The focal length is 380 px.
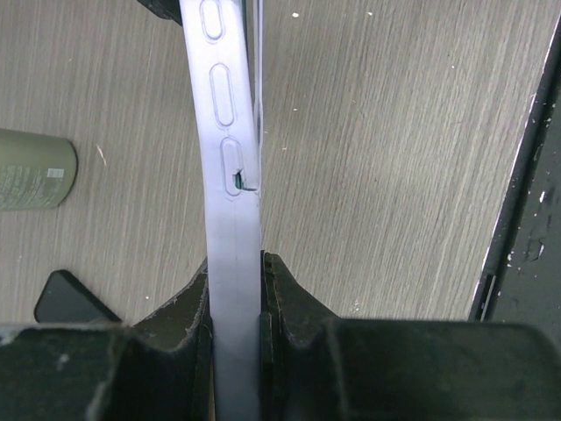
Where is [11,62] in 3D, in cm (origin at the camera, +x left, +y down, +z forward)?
(31.9, -17.5, 42.2)

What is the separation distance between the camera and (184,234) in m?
0.370

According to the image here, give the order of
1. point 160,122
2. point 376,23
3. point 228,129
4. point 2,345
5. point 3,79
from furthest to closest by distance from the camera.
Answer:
point 3,79
point 160,122
point 376,23
point 228,129
point 2,345

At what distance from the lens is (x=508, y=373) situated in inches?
1.33

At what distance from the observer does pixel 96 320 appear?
0.393m

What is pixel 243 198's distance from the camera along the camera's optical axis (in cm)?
8.0

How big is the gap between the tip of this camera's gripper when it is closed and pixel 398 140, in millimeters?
209

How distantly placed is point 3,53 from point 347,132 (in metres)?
0.420

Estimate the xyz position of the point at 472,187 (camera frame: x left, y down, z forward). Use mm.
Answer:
(-144, -18, 298)

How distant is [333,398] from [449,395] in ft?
0.037

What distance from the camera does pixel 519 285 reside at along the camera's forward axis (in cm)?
29.2

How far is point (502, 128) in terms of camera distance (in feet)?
0.952

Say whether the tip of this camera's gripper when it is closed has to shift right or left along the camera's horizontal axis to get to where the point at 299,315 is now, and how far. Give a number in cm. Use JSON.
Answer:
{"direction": "right", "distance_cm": 1.9}

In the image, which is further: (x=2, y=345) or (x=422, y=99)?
(x=422, y=99)

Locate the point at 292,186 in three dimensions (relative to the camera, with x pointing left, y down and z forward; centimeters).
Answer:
(-1.0, -2.1, 33.6)

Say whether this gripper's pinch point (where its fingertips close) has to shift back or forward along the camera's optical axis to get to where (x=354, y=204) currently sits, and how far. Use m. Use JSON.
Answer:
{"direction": "forward", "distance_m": 0.174}

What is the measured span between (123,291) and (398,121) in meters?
0.318

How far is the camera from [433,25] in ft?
0.980

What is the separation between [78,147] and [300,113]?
0.820ft

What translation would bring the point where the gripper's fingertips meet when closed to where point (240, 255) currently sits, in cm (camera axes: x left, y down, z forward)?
(-0.6, -0.9, -6.6)

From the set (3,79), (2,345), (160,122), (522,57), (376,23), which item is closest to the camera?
(2,345)

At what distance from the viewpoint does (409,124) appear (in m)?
0.307

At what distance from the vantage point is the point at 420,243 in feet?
1.017

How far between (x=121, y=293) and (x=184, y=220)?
0.372 ft

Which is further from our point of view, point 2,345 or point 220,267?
point 220,267

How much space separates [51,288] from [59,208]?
9.2cm

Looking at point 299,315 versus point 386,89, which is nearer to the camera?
point 299,315
